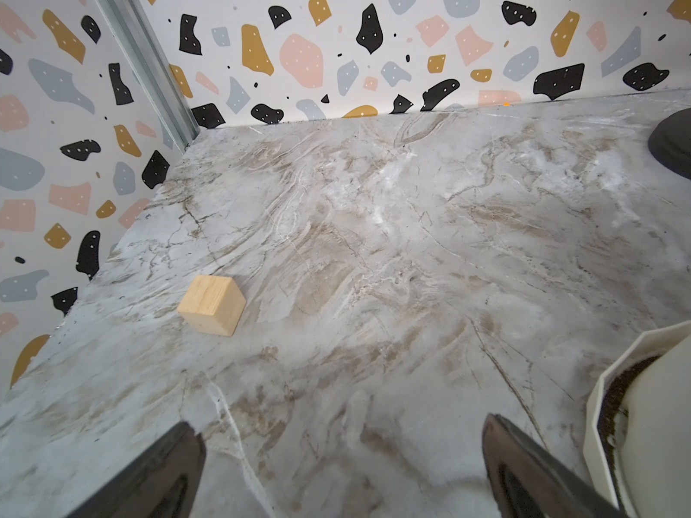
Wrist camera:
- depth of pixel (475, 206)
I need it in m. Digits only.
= 0.265
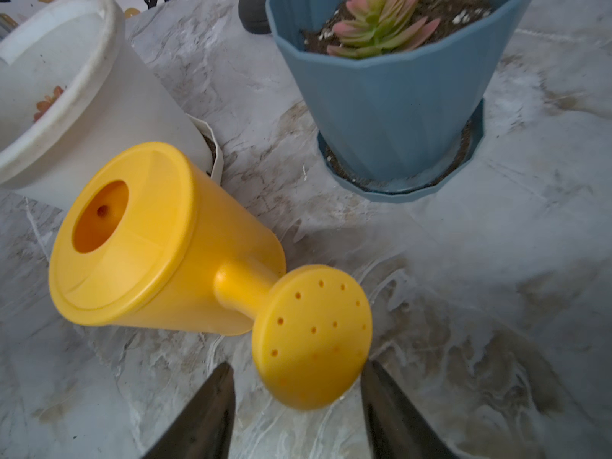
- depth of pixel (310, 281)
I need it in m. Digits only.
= 0.096
